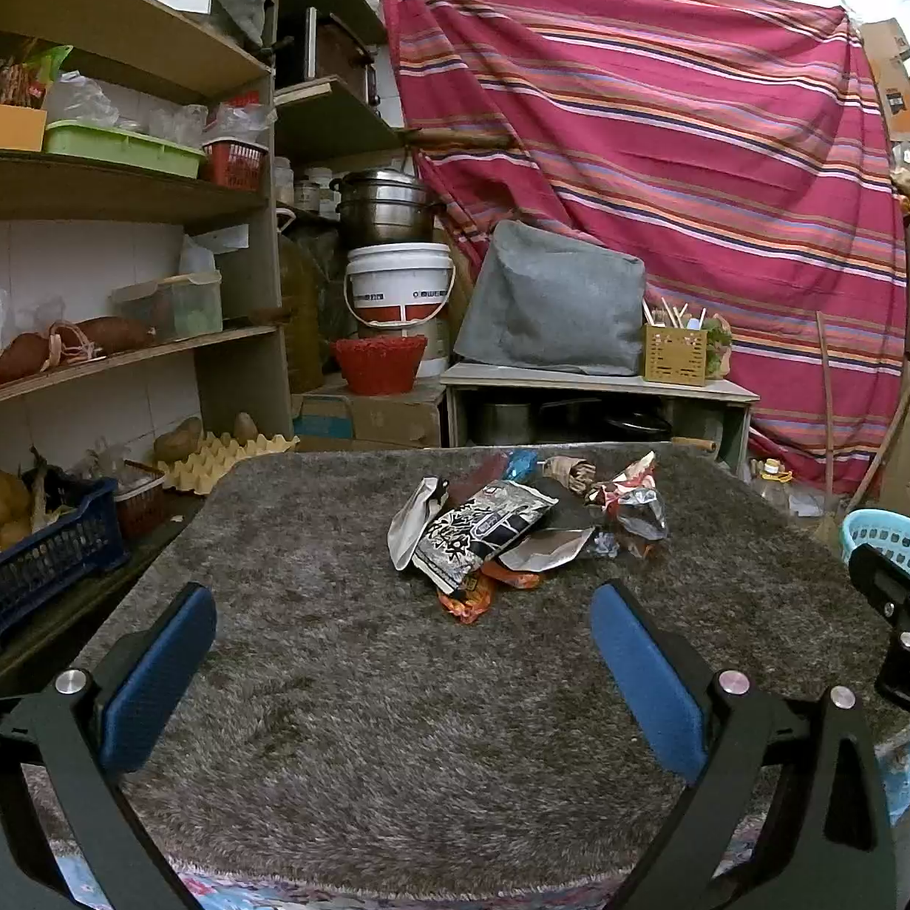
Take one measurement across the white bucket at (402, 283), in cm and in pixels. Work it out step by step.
Actual size ≈ 30.1 cm
Opposite edges: (344, 286), (452, 286)
Size in the image = 452 - 344 = 108 px
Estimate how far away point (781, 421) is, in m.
1.134
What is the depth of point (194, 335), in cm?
79.1
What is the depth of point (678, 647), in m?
0.077
